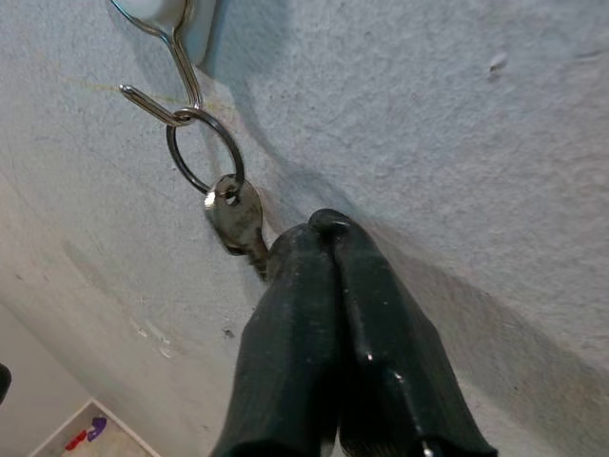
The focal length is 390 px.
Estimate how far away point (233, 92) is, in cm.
10.7
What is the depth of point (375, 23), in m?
0.075
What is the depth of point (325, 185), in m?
0.106
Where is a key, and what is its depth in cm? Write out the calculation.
Pixel: (235, 216)
Edge pixels: (220, 240), (262, 217)
Size in the image = sqrt((262 - 220)**2 + (240 - 217)**2) = 48 px
Actual size ~ 1.5 cm
Distance from the camera = focal length * actual size / size in the image = 390 * 1.5 / 48 = 12.2 cm
